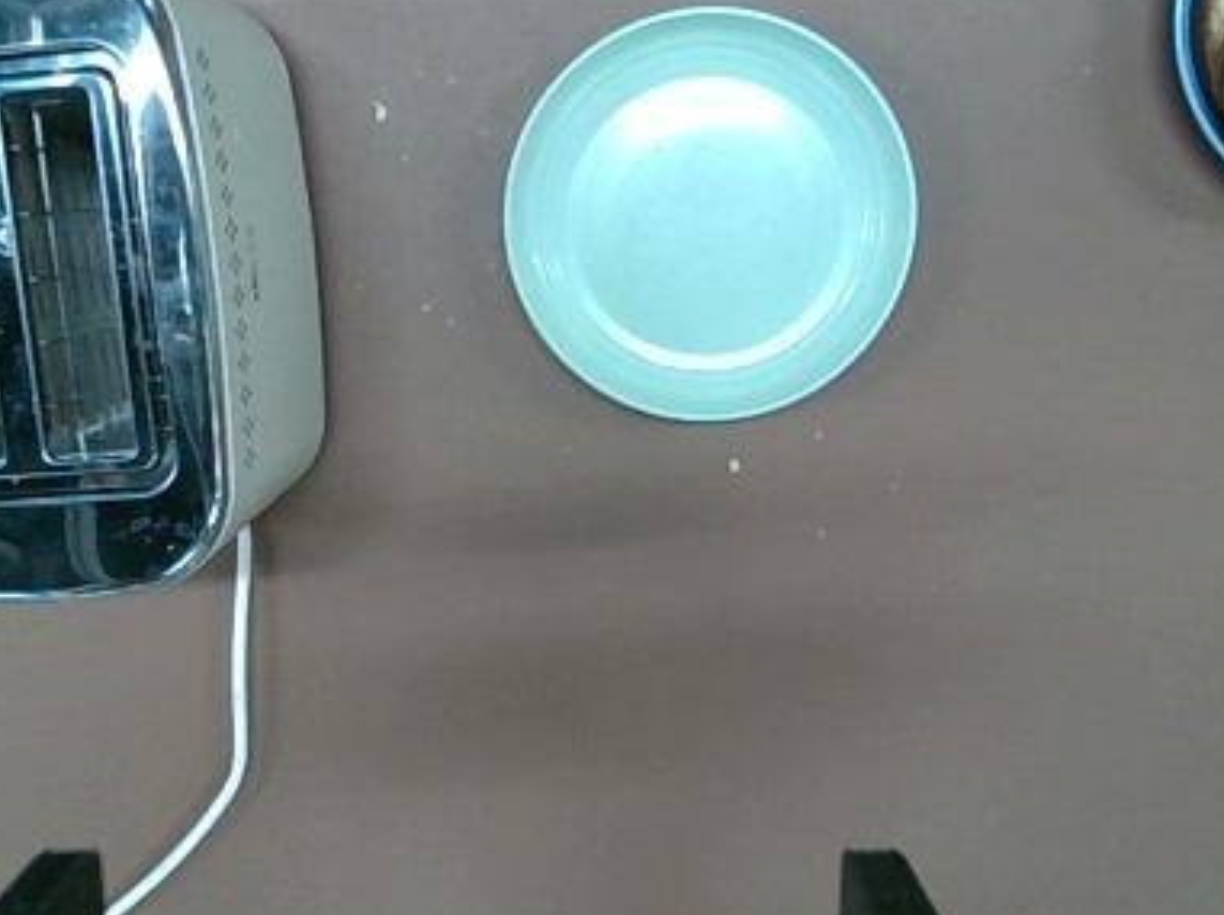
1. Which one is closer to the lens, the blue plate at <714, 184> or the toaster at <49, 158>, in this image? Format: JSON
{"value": "toaster"}
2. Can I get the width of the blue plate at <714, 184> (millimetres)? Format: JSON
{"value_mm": 198}
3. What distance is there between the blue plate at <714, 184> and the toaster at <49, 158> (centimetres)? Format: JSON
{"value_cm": 30.7}
